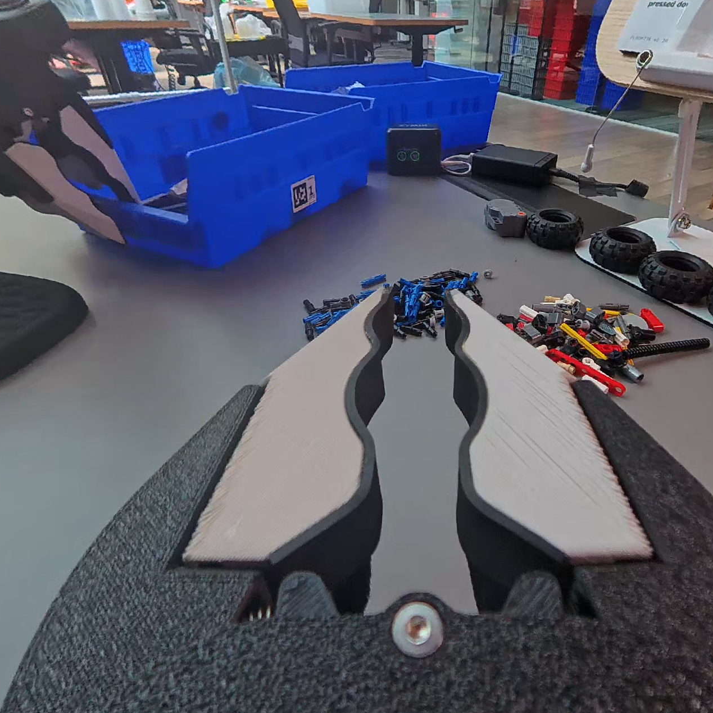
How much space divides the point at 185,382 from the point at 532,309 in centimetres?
25.7

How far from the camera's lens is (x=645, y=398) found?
260 millimetres

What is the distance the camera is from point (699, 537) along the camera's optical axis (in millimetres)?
60

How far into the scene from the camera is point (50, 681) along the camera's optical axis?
5.8 cm

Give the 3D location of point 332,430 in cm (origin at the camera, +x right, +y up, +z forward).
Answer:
(-0.3, -1.3, 8.6)

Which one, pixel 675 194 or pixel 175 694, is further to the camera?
pixel 675 194

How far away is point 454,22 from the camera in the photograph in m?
2.921

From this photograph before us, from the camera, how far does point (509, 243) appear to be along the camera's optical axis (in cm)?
43.8

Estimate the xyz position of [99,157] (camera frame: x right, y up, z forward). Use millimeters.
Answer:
(-210, 171, 413)

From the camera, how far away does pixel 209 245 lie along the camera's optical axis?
1.349 feet

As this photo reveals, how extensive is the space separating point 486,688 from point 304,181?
1.612ft

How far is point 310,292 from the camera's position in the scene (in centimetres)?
39.1

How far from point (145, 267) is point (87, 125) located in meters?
0.120

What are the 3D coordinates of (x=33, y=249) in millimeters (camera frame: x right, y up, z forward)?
(-304, 108, 487)

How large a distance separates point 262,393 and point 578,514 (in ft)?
0.207

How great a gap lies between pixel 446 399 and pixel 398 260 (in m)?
0.189

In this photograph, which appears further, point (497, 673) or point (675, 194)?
point (675, 194)

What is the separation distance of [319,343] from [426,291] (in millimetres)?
269

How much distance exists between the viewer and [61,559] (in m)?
0.225

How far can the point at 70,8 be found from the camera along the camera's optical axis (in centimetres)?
236.1
